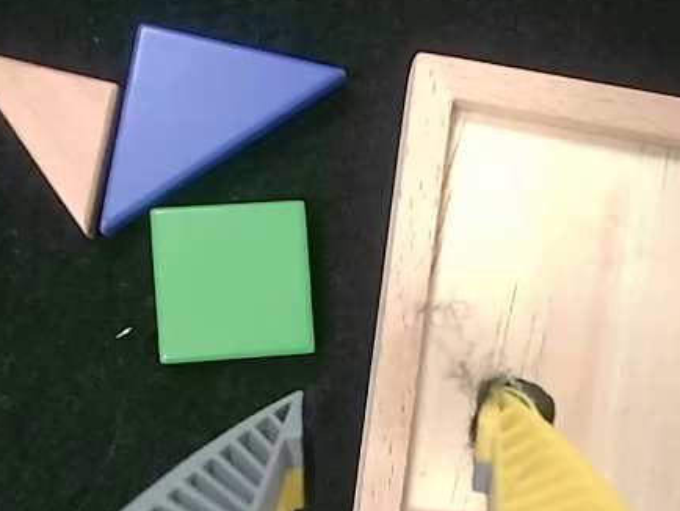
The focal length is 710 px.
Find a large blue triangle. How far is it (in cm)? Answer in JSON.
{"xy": [187, 113], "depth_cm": 16.1}
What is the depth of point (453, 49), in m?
0.17
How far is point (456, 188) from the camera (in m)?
0.17
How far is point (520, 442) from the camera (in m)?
0.13
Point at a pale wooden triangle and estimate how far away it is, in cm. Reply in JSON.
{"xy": [55, 113], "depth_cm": 16.1}
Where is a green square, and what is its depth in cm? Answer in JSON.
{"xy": [234, 282], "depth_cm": 16.1}
